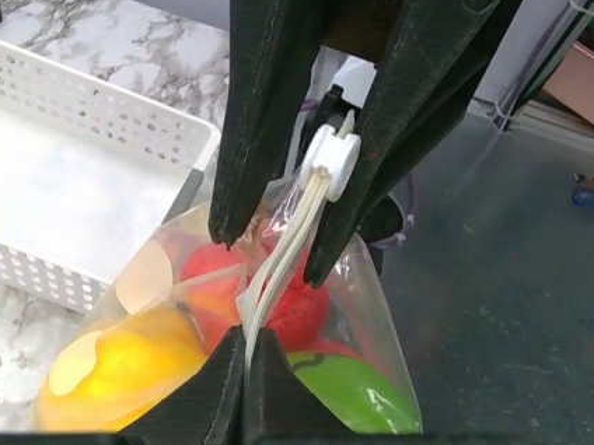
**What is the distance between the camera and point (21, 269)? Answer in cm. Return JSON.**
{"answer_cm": 43.2}

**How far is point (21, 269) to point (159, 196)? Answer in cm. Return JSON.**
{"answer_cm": 17.5}

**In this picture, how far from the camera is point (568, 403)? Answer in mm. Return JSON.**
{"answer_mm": 557}

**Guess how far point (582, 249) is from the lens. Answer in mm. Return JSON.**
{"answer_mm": 714}

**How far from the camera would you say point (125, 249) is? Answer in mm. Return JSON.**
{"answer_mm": 523}

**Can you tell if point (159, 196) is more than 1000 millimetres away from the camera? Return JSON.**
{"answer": false}

